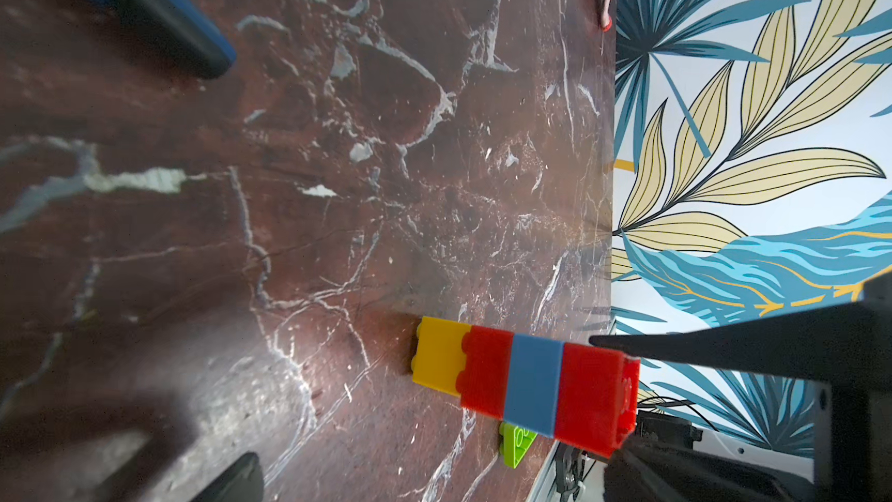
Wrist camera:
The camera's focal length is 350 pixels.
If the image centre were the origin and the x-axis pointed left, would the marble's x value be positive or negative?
positive
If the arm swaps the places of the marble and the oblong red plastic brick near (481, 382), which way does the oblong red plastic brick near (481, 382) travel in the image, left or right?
left
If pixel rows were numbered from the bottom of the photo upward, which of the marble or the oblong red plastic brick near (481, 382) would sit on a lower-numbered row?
the oblong red plastic brick
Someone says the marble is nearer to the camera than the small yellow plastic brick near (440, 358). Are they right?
yes
